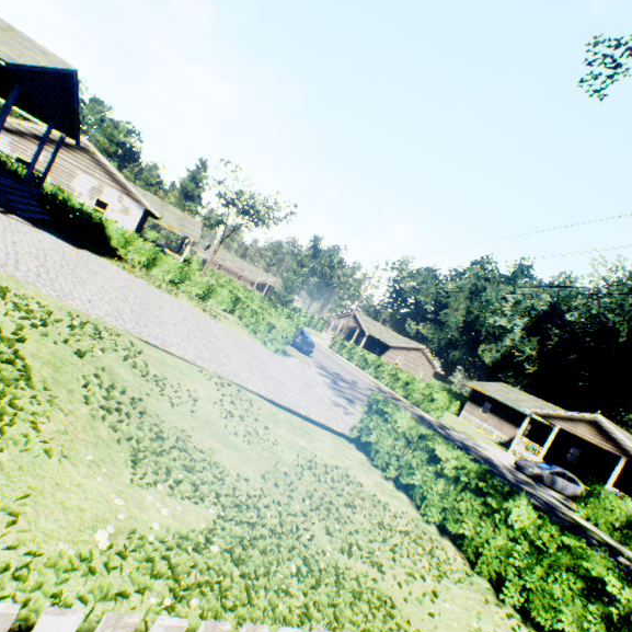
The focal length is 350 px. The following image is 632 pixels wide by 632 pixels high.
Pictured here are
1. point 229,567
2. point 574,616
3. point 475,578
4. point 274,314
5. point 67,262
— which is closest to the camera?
point 229,567

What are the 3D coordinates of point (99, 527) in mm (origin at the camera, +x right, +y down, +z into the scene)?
(-1940, 1895, 3010)

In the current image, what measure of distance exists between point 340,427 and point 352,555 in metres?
7.07

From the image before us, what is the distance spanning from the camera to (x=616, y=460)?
31.1 m

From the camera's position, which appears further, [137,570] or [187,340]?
[187,340]

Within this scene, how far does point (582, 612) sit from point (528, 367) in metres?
53.8

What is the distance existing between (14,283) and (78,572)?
6608 mm

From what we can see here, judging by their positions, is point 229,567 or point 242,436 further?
point 242,436

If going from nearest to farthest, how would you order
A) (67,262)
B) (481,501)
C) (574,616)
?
(574,616)
(481,501)
(67,262)

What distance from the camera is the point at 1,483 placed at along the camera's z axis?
9.32ft

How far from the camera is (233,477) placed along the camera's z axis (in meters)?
5.25

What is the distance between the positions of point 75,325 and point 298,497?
500 cm

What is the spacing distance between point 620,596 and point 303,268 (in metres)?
61.5

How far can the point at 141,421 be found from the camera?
16.5ft

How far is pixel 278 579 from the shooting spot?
12.2 feet

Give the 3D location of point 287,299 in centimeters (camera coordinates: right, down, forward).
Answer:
(-521, -281, 6334)

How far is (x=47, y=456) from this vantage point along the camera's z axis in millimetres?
3329

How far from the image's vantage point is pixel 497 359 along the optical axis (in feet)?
189

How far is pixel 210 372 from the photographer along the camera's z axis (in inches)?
362

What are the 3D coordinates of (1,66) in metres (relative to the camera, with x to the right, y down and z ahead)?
(-10.10, -7.99, 11.35)

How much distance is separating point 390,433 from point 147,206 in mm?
25557

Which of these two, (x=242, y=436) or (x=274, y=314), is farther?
(x=274, y=314)

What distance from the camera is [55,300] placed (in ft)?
24.6
